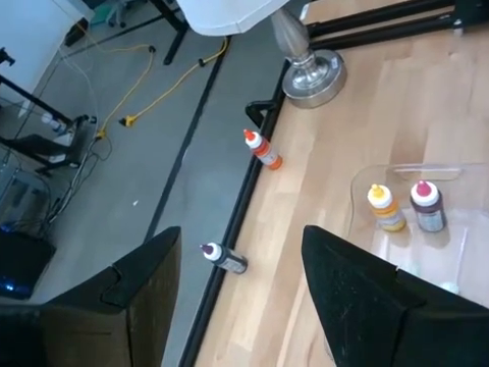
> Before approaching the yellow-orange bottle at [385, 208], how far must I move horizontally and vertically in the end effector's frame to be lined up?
right: 0.213 metres; down: 0.117 metres
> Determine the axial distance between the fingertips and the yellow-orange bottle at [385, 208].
0.297 metres
